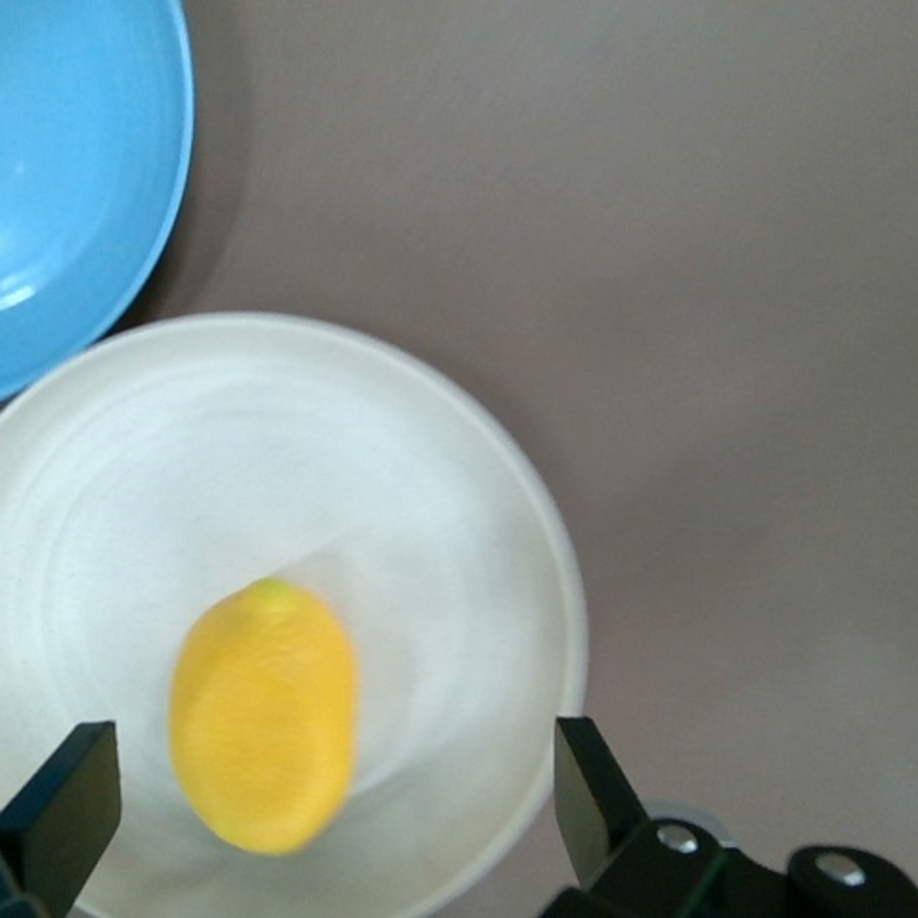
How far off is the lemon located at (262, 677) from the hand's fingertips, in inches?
2.3 inches
